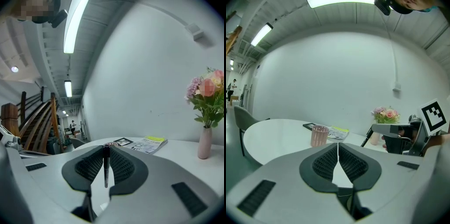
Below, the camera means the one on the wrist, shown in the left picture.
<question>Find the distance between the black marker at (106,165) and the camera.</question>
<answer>The depth is 10.5 centimetres.</answer>
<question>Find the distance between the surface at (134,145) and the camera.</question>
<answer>The depth is 43.0 centimetres.</answer>
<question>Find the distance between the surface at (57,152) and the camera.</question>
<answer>The depth is 146.7 centimetres.</answer>
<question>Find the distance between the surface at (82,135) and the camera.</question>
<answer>The depth is 405.8 centimetres.</answer>
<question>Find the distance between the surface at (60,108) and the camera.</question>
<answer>The depth is 342.2 centimetres.</answer>
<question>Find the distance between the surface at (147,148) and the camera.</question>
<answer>The depth is 33.7 centimetres.</answer>
